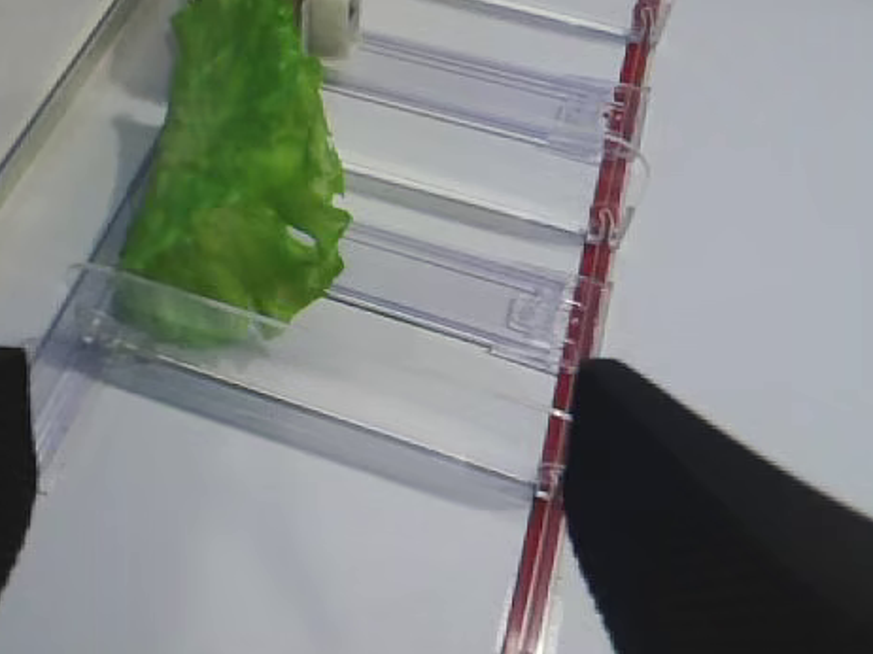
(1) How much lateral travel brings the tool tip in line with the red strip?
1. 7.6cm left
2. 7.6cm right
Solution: 2
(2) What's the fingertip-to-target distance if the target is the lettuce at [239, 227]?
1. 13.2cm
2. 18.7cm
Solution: 2
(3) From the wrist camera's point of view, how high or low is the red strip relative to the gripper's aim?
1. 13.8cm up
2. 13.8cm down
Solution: 2
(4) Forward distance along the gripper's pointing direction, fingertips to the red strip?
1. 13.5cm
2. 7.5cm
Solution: 1
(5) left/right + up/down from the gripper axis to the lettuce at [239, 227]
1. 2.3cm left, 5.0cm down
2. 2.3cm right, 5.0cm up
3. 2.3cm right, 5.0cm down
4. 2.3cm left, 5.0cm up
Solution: 1
